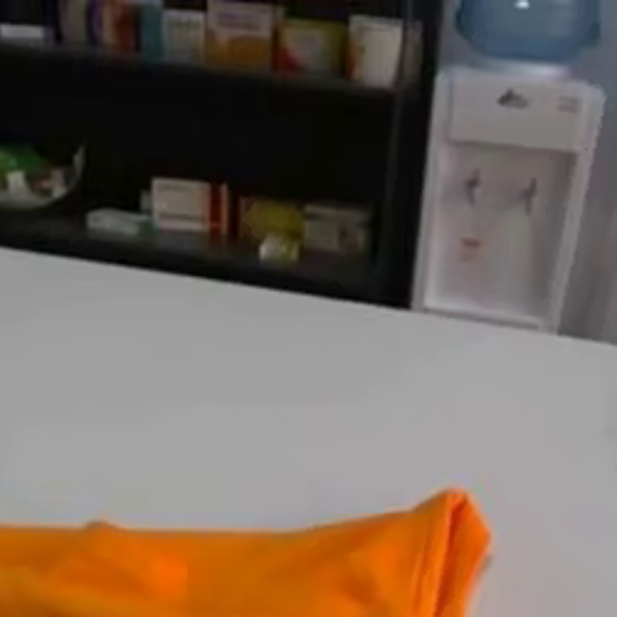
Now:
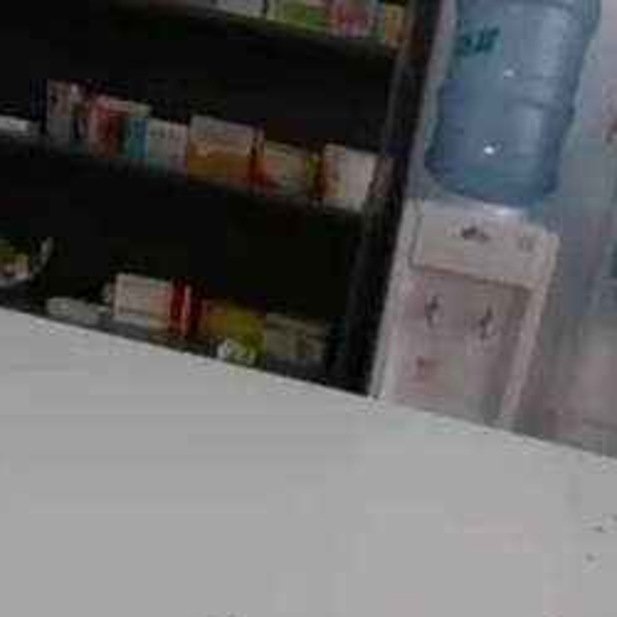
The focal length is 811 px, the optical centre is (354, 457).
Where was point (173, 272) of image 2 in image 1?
[208, 172]
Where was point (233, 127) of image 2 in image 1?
[251, 8]
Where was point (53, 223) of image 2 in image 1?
[82, 132]
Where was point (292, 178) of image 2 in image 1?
[318, 58]
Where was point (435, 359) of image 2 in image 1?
[480, 237]
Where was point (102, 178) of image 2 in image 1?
[125, 80]
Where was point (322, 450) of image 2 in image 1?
[352, 376]
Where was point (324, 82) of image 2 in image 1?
out of view
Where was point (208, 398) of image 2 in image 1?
[239, 331]
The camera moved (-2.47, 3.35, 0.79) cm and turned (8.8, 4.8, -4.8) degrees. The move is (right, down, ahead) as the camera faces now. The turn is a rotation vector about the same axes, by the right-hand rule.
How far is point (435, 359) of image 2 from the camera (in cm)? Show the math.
Same point in image 1: (480, 237)
Lens distortion: small
Without the rotation = (480, 237) rotated by (-8.8, -4.8, 4.8) degrees = (421, 376)
Disparity in y = 376 - 359 = 17 px
Pixels from centre = 376 - 457 = -81 px
Depth = (focal length * move down - pixels from centre * move ahead) / disparity = (811 * 3.35 - (-81) * 0.79) / 17 = (2716.85 - (-63.99)) / 17 = 2780.84 / 17 = 163.6 cm
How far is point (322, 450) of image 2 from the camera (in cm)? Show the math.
Same point in image 1: (352, 376)
Lens distortion: small
Without the rotation = (352, 376) rotated by (-8.8, -4.8, 4.8) degrees = (286, 498)
Disparity in y = 498 - 450 = 48 px
Pixels from centre = 498 - 457 = 41 px
Depth = (focal length * move down - pixels from centre * move ahead) / disparity = (811 * 3.35 - 41 * 0.79) / 48 = (2716.85 - 32.39) / 48 = 2684.46 / 48 = 55.9 cm
